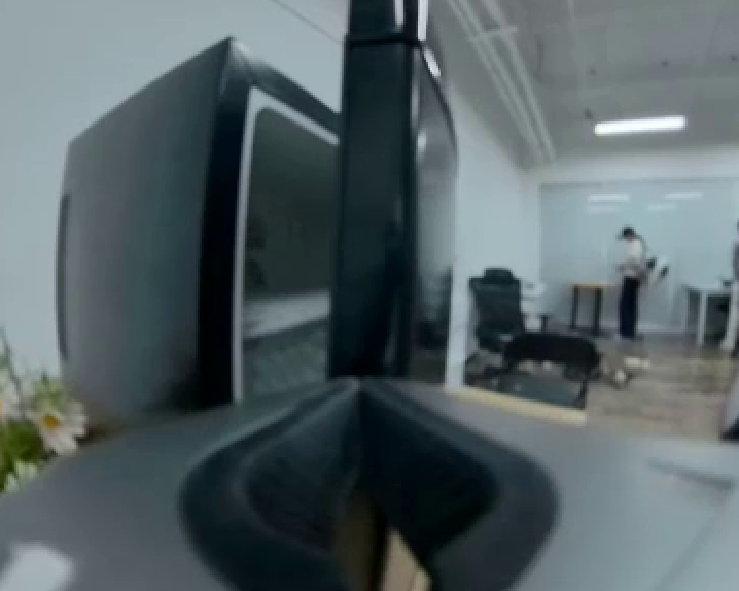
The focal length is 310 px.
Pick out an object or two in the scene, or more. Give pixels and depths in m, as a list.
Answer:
- door [383, 194]: 0.108 m

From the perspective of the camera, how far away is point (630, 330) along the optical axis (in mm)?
3700

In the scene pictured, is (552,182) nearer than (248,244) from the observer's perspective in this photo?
No

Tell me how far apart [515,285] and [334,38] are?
8.047ft

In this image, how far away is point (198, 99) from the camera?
0.13m

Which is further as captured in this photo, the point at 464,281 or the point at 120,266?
the point at 464,281

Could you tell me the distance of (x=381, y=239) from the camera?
4.39 inches

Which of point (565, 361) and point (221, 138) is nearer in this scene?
point (221, 138)

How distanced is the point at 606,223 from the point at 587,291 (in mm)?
1073

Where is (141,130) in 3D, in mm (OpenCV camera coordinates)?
(-159, -107, 162)

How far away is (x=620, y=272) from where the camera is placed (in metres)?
3.97

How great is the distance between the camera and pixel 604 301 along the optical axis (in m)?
4.17

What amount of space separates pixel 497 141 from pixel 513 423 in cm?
421.8

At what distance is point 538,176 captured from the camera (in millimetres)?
4540

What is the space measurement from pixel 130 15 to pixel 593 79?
17.039 ft

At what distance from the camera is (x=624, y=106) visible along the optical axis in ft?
10.99

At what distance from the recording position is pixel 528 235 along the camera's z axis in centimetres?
468.4

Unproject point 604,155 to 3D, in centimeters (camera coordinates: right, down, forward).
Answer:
(376.9, -202.4, 393.6)
